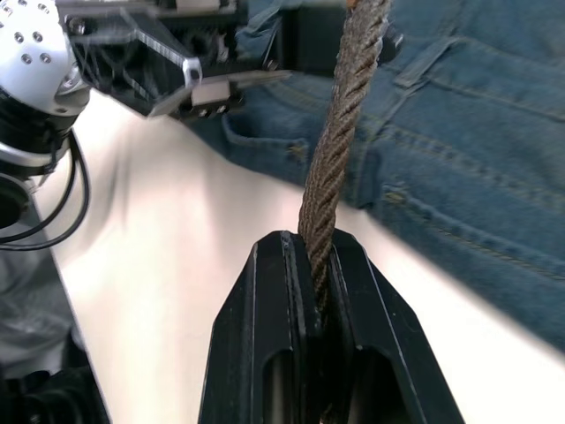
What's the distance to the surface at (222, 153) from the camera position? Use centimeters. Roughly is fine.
27 cm
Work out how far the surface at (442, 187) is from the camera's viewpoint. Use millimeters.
200 mm
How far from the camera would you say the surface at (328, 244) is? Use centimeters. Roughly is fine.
7 cm
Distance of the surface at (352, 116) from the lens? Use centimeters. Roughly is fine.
8 cm
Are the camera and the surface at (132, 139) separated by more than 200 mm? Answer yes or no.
Yes
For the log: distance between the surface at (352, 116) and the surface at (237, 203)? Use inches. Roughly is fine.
7 in
